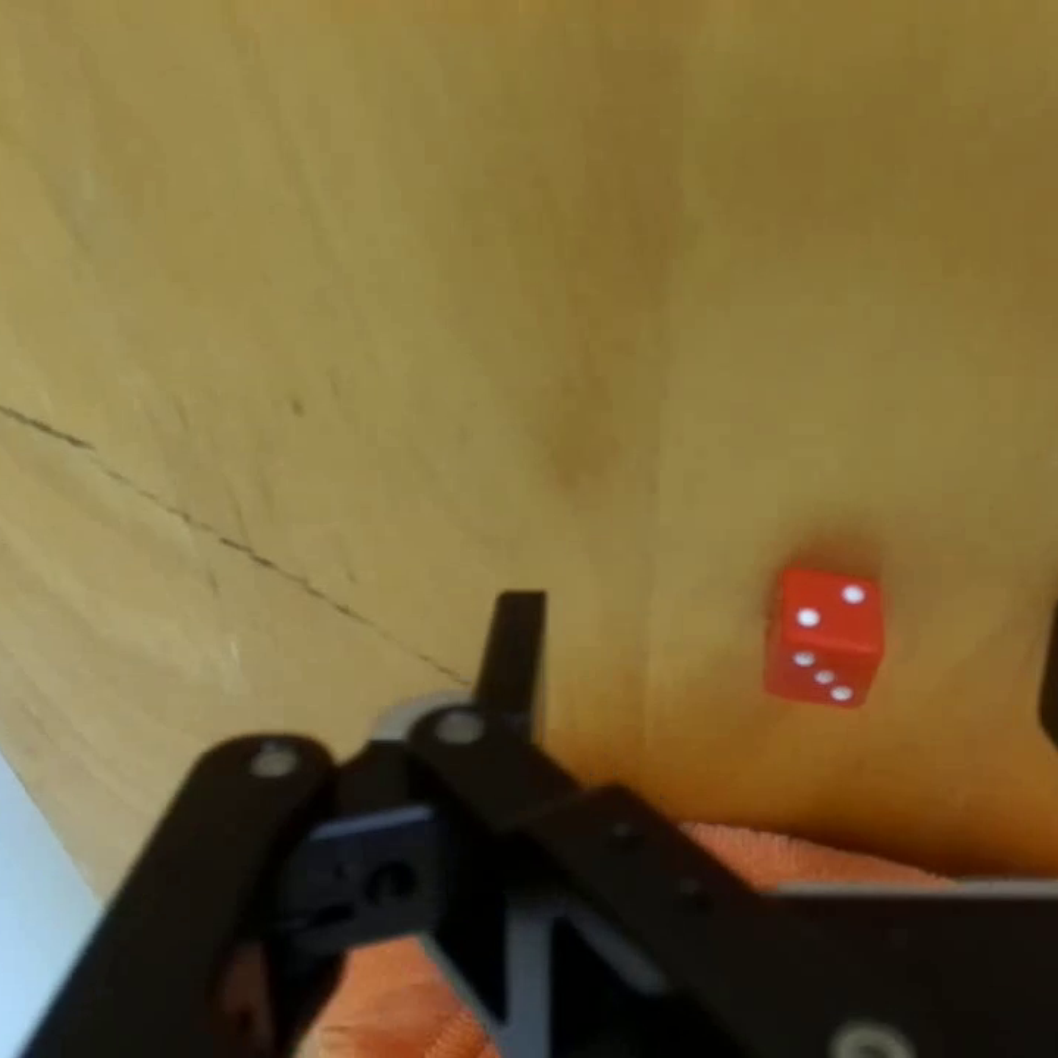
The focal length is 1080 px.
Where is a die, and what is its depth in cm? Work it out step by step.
Position in the image: (823, 638)
Edge pixels: (770, 629), (884, 646)
Apparent span = sqrt((884 - 770)^2 + (646 - 629)^2) = 115 px
True span ≈ 1.7 cm
Distance = focal length * true span / apparent span = 1080 * 1.7 / 115 = 16.0 cm
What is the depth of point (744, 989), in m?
0.07
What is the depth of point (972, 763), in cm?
20.2
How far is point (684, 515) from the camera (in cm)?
16.6
